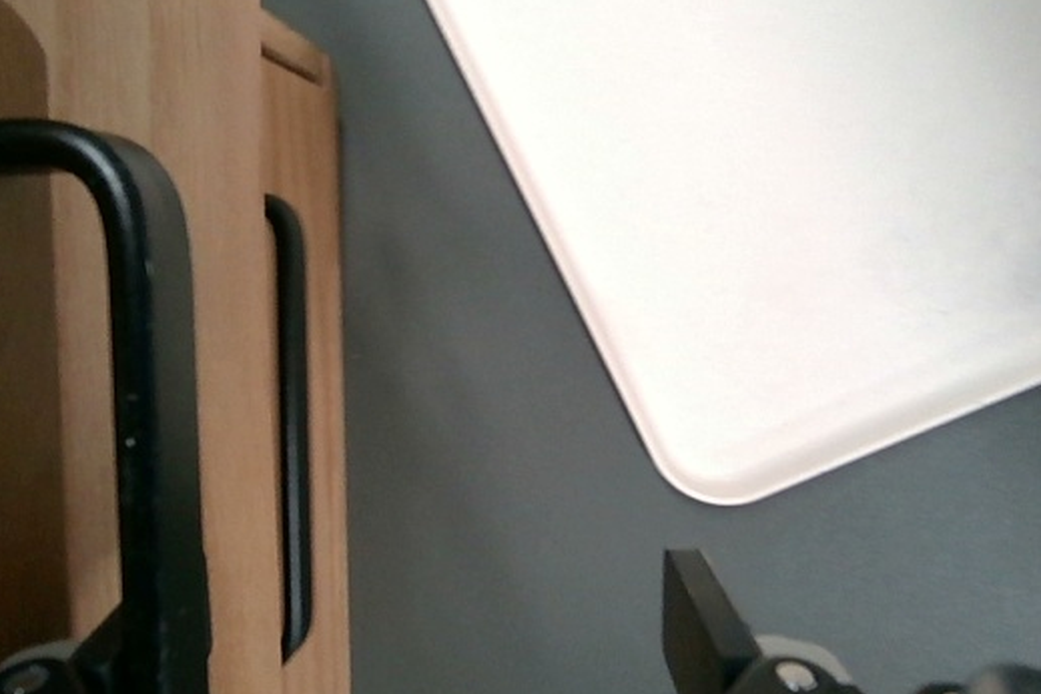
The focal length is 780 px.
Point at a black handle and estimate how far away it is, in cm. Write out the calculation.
Pixel: (287, 227)
Opposite edges: (284, 200), (300, 641)
Apparent size = √((300 − 284)² + (641 − 200)²) = 441 px
True size ≈ 15.9 cm
Distance = focal length × true size ÷ apparent size = 780 × 15.9 ÷ 441 = 28.1 cm
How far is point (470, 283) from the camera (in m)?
0.388
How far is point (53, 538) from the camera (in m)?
0.153
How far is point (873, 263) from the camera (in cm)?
34.8
